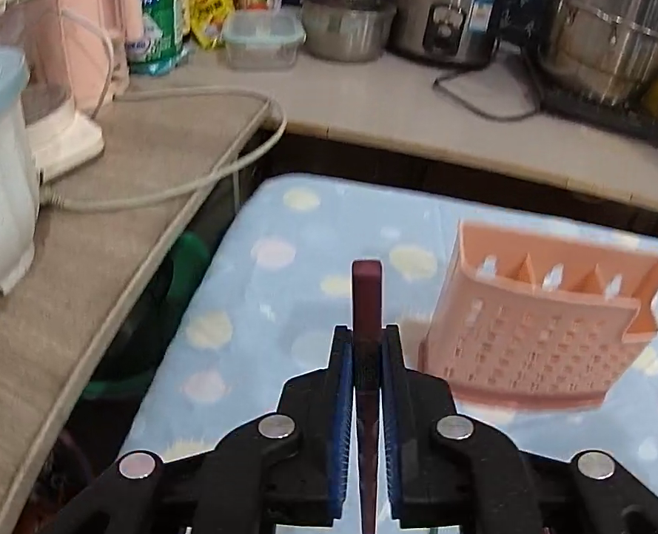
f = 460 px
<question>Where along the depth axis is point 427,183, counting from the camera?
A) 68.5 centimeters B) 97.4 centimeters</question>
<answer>A)</answer>
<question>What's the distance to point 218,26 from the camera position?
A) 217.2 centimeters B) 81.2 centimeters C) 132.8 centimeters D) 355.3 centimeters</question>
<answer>B)</answer>
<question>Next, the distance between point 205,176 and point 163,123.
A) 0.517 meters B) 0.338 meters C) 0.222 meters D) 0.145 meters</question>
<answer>D)</answer>
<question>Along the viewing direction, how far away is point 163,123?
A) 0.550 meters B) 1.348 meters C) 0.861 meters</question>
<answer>A)</answer>
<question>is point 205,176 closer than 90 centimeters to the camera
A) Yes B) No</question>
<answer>A)</answer>
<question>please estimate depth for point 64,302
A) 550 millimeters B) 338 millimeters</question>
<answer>B)</answer>
